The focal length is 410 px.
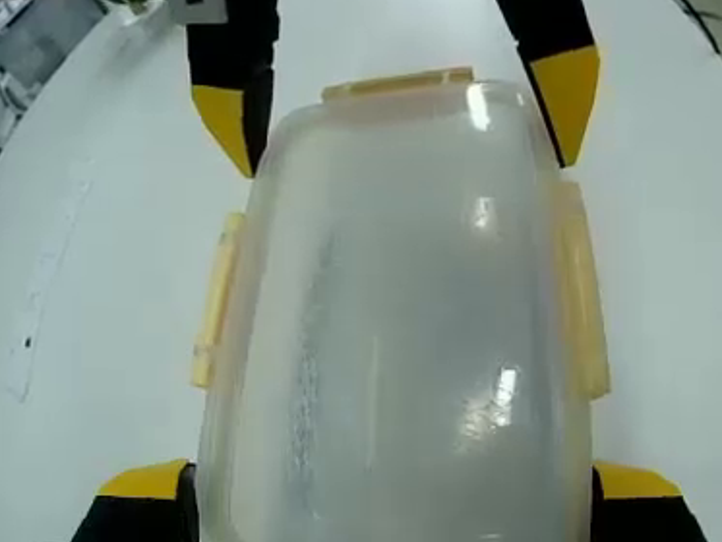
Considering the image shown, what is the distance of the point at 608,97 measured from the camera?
0.687ft

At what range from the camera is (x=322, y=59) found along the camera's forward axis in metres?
0.317

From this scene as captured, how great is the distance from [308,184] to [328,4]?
0.335 meters

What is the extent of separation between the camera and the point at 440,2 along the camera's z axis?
0.314m

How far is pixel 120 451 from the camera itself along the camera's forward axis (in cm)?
21.0

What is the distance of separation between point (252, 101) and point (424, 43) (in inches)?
8.49

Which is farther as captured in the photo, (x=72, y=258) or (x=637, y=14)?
(x=72, y=258)

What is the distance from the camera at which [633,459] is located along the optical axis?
127mm

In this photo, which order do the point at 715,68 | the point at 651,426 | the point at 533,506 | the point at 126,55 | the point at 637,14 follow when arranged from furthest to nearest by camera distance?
1. the point at 126,55
2. the point at 637,14
3. the point at 715,68
4. the point at 651,426
5. the point at 533,506

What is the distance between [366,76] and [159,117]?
235 millimetres

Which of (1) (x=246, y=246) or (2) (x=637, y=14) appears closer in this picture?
(1) (x=246, y=246)

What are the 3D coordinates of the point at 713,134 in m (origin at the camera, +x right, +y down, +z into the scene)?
(0.215, -0.088, 0.173)

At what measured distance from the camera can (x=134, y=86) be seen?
1.501 feet

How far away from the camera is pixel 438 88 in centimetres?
15.2

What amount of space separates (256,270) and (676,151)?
9.09 inches

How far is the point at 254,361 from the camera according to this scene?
0.420 feet

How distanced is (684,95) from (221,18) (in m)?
0.275

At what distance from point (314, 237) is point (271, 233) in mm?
17

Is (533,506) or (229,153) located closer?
(533,506)

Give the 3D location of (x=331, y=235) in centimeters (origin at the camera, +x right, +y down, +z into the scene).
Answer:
(-1.0, -1.3, 14.6)

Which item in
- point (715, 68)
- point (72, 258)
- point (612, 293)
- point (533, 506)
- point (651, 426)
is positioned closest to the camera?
point (533, 506)

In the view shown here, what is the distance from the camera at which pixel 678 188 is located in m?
0.169

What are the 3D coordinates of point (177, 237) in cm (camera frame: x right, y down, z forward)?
(-13.1, -2.4, 27.1)
